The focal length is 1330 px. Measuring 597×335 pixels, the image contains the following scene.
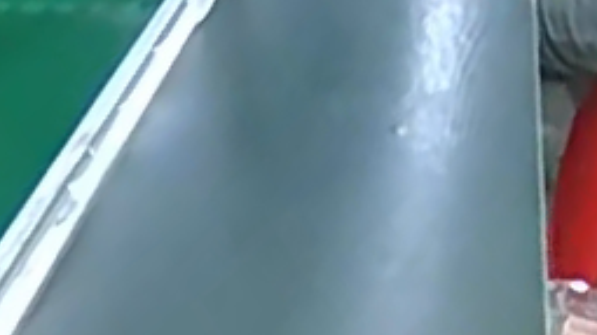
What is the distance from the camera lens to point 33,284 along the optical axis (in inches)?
30.79

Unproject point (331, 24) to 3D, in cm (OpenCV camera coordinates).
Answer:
(4.2, -18.1, 168.8)

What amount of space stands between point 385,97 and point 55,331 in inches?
37.63

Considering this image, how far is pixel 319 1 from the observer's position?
1.65 m

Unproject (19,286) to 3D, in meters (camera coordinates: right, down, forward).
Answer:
(-0.163, 0.070, 0.784)

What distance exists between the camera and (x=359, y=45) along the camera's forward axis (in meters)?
1.68

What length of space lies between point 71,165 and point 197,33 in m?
0.33

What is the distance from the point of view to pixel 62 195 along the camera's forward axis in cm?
89.0

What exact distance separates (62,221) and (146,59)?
305 mm

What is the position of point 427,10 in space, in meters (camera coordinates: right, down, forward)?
(0.161, -0.196, 1.667)

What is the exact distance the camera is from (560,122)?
7.324ft

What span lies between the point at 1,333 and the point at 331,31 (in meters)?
1.01

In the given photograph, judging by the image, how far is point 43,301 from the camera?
78.9 cm

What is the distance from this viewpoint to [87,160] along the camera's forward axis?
0.95m

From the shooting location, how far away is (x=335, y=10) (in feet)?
5.53

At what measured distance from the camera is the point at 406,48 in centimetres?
168.6
